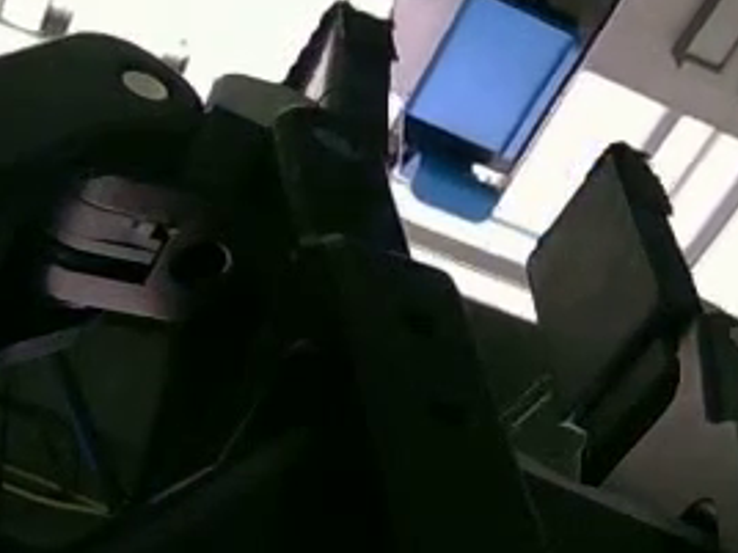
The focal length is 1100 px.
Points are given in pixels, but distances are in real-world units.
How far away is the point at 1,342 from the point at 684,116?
0.30 m

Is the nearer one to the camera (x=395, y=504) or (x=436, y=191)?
(x=395, y=504)

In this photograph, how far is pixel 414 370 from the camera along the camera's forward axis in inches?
3.43

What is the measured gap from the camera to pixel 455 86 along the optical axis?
0.19m

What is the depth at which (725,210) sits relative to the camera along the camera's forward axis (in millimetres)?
391

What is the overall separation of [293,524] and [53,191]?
0.04m

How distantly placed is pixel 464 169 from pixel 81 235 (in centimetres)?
10.2

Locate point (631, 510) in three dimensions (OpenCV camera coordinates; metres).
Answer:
(0.023, 0.020, 0.096)

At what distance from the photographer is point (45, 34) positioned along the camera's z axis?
1.178 feet

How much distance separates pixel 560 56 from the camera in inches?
7.17

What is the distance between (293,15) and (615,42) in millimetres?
104

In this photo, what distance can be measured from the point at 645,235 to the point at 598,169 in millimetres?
20

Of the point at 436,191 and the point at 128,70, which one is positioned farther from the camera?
the point at 436,191

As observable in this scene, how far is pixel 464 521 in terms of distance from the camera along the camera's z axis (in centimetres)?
7.6

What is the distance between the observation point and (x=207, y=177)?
0.11m

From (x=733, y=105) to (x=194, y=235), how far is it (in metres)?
0.28

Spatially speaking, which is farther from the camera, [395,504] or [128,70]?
[128,70]

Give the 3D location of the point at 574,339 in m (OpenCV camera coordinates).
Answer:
(0.027, 0.008, 0.142)

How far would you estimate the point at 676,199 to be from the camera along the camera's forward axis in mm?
389

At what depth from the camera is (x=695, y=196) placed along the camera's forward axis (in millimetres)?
388

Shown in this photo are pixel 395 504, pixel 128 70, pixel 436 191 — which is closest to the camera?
pixel 395 504

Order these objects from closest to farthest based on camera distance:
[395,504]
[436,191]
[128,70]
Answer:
[395,504] → [128,70] → [436,191]

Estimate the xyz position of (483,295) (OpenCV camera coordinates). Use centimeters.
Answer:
(4.4, 0.7, 41.4)
